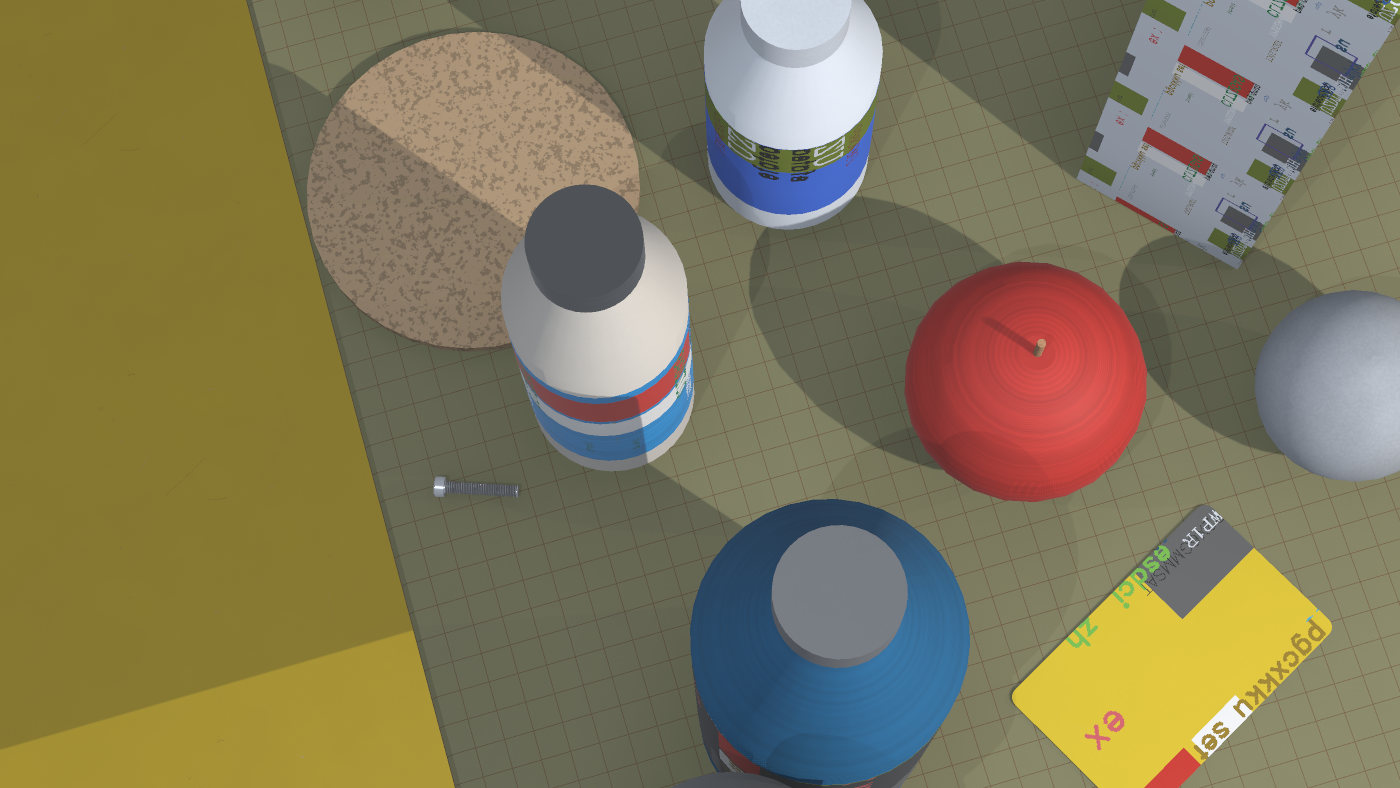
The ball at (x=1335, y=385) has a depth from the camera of seven hundred twenty-six millimetres.
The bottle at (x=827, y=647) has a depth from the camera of five hundred fifty-six millimetres.
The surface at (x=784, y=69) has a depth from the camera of six hundred ninety-six millimetres.
